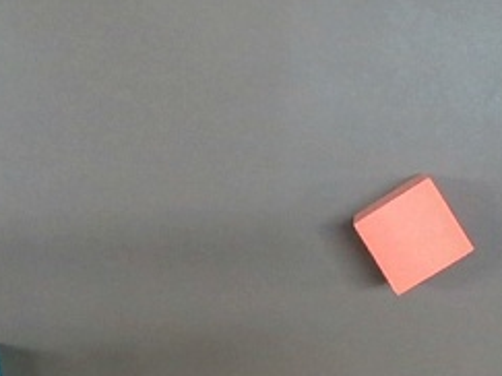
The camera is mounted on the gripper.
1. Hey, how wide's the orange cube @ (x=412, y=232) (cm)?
6 cm
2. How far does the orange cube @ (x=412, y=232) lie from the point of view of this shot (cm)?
55 cm
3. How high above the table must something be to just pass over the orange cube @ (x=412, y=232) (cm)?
6 cm
